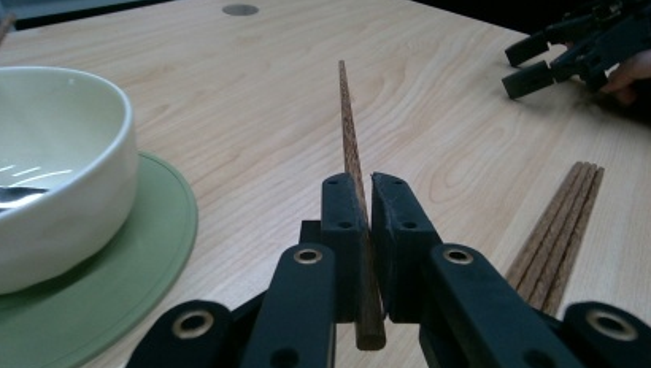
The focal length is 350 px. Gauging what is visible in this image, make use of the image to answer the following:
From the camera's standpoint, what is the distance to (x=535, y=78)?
31.8 cm

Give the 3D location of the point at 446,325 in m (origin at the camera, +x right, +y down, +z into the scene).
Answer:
(0.024, 0.028, 0.068)

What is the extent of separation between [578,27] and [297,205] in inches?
13.28

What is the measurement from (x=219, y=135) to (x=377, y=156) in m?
0.122

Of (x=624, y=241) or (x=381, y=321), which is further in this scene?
(x=624, y=241)

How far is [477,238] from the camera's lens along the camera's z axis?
0.690ft

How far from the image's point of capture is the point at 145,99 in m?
0.297

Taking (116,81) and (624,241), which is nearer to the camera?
(624,241)

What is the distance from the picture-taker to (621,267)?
202 millimetres

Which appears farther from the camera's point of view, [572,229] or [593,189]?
[593,189]

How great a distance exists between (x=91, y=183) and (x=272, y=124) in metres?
0.164

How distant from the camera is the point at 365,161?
25.7 centimetres

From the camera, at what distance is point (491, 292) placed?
60 millimetres

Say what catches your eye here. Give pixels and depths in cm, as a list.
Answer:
- bowl (59, 161): 20.0 cm
- tabletop (435, 89): 34.7 cm

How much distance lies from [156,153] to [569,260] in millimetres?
276

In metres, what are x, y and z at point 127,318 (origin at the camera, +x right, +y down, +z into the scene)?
(-0.090, 0.061, 0.157)

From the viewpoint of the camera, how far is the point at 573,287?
190 mm

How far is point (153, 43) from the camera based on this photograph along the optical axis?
1.242 ft
